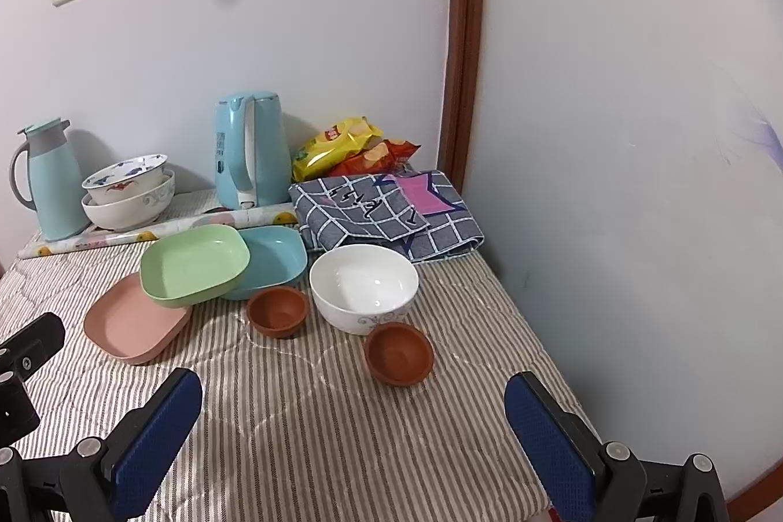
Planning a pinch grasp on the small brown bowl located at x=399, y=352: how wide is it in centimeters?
The breadth of the small brown bowl located at x=399, y=352 is about 7.1 centimeters.
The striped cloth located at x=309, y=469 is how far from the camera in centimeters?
The depth of the striped cloth located at x=309, y=469 is 27.9 centimeters.
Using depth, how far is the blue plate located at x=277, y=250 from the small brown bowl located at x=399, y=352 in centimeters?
The Euclidean distance from the blue plate located at x=277, y=250 to the small brown bowl located at x=399, y=352 measures 24.8 centimeters.
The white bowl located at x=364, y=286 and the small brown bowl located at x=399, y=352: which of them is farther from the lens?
Between the white bowl located at x=364, y=286 and the small brown bowl located at x=399, y=352, the more distant from the lens is the white bowl.
